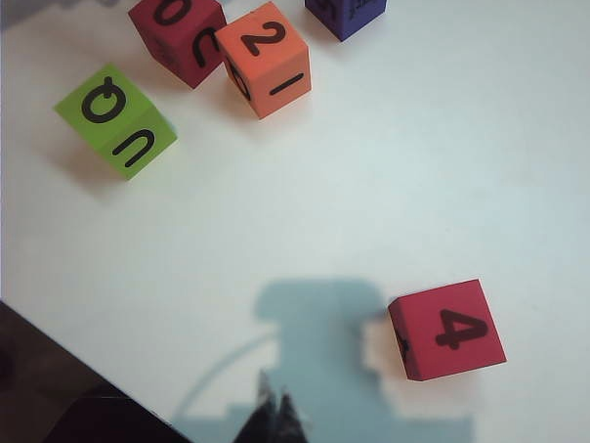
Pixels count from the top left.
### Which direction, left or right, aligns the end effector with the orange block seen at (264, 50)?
left

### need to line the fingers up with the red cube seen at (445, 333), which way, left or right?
right

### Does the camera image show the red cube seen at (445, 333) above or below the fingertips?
above

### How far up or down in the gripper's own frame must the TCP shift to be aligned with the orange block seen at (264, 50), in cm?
up 2.6 centimeters

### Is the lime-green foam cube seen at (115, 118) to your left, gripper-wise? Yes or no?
yes

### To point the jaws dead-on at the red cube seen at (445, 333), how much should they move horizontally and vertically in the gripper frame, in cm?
right 8.1 centimeters; down 10.6 centimeters

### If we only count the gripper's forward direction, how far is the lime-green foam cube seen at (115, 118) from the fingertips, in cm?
approx. 23.8 centimeters

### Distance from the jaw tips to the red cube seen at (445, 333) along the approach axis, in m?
approx. 0.131 meters

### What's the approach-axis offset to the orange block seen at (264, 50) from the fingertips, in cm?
approx. 27.7 centimeters

